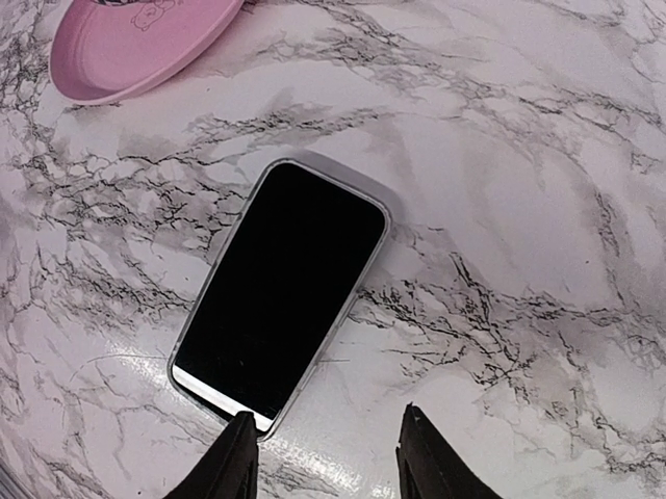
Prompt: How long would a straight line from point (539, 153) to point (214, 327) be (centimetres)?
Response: 21.2

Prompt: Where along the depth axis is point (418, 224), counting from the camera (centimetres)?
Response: 18.8

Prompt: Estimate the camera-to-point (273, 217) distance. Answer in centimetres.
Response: 18.8

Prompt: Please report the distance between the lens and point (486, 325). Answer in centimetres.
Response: 17.8

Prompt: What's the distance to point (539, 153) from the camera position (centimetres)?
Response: 18.1

